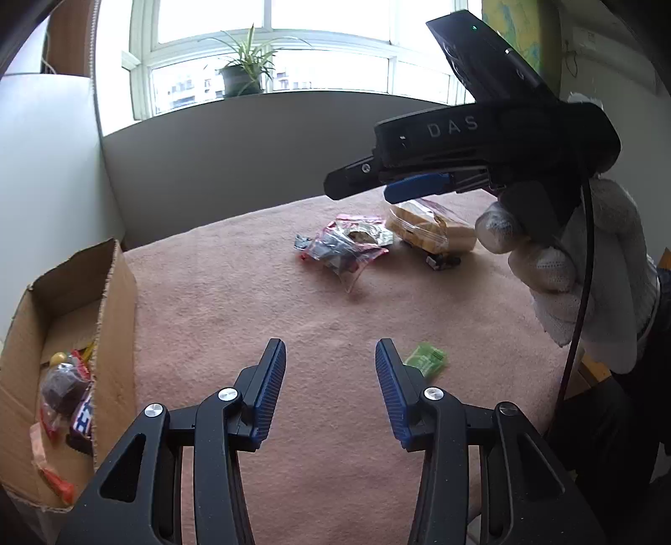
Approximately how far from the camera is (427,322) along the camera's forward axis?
0.694 ft

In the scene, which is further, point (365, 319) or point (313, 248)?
point (313, 248)

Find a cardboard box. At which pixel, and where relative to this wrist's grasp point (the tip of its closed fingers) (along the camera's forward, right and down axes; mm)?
[120, 336], offset (21, -168, 11)

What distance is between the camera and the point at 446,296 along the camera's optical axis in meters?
0.236

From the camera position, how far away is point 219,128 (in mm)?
605

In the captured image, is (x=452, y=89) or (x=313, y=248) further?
(x=452, y=89)

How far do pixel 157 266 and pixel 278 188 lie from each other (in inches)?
24.18

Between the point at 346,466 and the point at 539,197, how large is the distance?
17.8 cm

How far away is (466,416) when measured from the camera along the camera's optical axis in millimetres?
64

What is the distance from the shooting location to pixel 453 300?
231 mm

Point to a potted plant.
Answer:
(243,71)

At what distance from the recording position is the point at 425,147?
9.2 centimetres

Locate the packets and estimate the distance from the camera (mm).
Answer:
[348, 243], 246 mm

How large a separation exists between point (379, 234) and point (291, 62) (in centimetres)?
150.3

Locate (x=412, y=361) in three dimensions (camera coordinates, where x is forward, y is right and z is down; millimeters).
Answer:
(178, 61, 61)

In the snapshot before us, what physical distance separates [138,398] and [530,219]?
0.279 m

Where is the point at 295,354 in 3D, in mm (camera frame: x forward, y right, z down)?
(188, -27, 57)

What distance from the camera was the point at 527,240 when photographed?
0.106 meters

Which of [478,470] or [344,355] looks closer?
[478,470]

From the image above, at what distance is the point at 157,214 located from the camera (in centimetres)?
65.8
